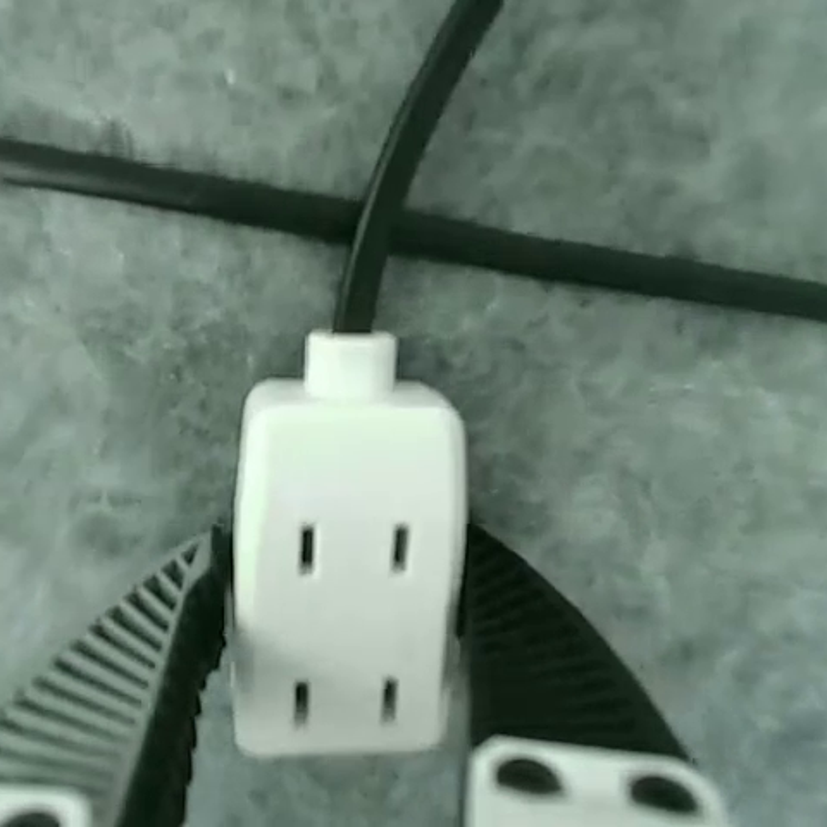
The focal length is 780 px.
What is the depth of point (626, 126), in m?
0.10
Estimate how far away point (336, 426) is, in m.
0.09
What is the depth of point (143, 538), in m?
0.12
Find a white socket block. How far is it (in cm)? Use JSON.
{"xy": [350, 509], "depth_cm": 9.2}
